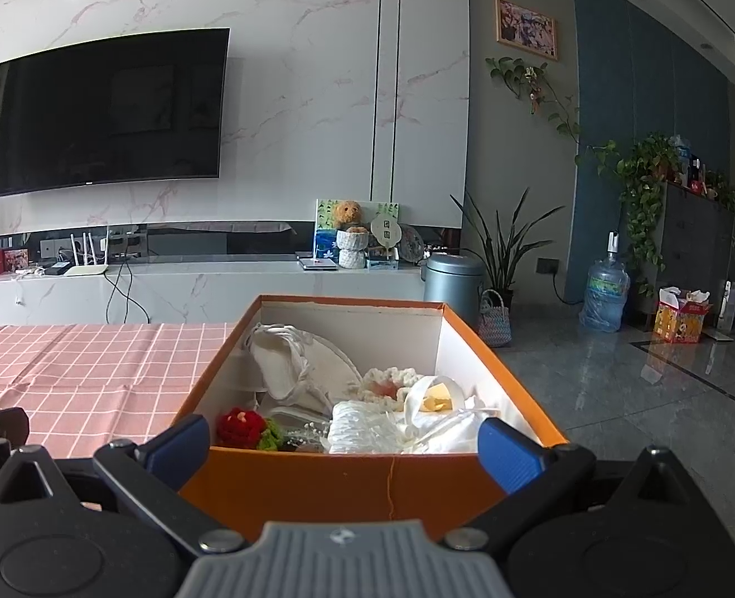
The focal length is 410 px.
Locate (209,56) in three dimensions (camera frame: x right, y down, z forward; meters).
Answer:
(-0.656, -1.053, 1.484)

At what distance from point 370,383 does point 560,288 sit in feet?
7.431

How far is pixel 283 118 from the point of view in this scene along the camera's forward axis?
1738 millimetres

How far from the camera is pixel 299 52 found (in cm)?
167.4

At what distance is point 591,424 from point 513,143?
4.969ft

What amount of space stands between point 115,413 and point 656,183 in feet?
9.115

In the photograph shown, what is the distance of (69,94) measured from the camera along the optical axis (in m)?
1.346

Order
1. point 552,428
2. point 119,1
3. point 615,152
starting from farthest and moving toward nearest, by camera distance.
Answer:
1. point 615,152
2. point 119,1
3. point 552,428

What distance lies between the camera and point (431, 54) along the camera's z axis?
5.976 feet

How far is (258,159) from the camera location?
1.757 meters

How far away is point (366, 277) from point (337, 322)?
4.279 feet

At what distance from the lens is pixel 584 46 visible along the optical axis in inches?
78.38

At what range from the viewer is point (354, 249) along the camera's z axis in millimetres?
1808

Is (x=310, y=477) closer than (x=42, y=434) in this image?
Yes

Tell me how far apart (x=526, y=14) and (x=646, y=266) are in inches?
66.12

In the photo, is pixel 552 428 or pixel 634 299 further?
pixel 634 299

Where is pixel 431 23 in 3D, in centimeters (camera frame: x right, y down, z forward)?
(34.4, -140.6, 177.8)

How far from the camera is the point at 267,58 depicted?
1646 millimetres

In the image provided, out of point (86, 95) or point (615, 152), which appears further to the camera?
point (615, 152)

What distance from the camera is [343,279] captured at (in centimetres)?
173.7

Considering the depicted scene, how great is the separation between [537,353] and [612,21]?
2.310 m

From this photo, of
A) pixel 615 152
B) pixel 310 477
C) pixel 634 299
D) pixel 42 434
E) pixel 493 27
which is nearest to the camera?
pixel 310 477

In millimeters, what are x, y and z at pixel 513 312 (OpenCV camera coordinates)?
(840, 73, 2300)
